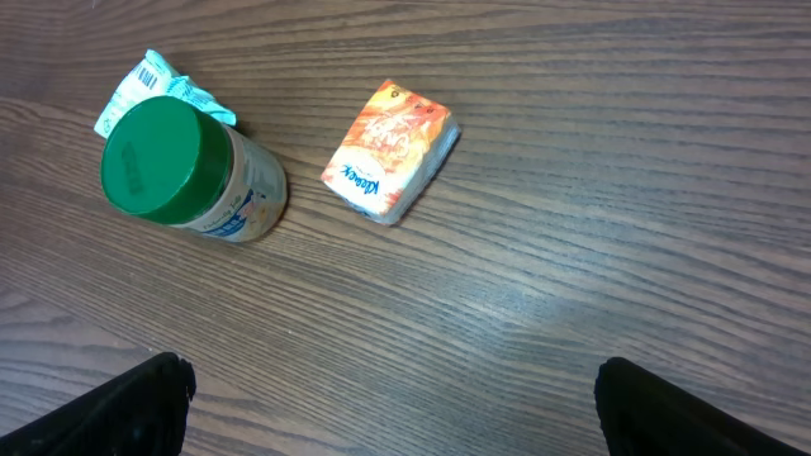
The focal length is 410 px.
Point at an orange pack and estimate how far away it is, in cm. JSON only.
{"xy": [389, 150], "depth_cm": 23.5}
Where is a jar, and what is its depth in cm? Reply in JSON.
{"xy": [190, 176], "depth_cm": 20.2}
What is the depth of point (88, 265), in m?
0.321
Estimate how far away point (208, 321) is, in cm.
27.9
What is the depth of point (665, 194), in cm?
21.5
